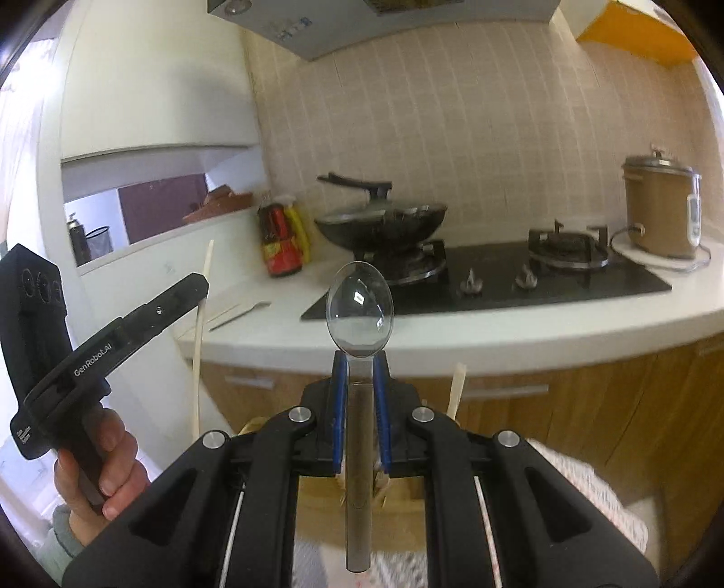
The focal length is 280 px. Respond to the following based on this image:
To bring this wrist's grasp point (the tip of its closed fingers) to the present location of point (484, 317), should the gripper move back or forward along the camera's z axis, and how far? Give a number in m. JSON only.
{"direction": "forward", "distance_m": 0.249}

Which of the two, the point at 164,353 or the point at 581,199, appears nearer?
the point at 164,353

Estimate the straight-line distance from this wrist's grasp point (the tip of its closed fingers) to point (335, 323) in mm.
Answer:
26

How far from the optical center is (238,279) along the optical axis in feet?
2.65

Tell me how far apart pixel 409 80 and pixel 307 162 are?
455 millimetres

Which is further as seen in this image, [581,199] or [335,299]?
[581,199]

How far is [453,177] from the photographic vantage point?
2.537ft

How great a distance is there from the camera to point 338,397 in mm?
86

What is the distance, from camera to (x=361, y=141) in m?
0.82

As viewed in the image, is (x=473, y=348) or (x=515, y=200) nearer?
(x=473, y=348)

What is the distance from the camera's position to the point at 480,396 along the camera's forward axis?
0.36m

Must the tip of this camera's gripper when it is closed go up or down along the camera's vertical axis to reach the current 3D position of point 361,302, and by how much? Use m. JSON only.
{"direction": "up", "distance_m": 0.033}

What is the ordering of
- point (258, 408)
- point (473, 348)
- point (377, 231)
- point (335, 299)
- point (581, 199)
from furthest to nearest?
1. point (581, 199)
2. point (258, 408)
3. point (377, 231)
4. point (473, 348)
5. point (335, 299)

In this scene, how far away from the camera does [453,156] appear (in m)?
0.75

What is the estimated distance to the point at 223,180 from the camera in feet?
3.27

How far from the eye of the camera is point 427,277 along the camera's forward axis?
1.889 ft

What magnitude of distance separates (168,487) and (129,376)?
615 mm

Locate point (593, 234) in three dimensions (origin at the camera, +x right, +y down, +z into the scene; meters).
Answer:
(0.530, -0.137, 0.460)

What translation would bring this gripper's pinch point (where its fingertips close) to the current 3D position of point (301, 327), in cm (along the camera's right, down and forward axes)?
(-10.6, 2.2, 36.0)

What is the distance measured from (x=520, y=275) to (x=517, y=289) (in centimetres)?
2.6

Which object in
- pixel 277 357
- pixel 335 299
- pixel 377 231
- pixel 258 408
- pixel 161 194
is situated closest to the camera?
pixel 335 299

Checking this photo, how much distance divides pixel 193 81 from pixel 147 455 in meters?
1.06

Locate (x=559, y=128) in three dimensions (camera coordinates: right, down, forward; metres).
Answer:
(0.617, -0.515, 0.581)

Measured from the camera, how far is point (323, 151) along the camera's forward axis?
86.7 cm

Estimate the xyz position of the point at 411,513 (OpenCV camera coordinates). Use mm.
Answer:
(34, 150, 145)

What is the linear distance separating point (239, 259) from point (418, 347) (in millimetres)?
671

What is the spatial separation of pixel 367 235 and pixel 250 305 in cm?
36.6
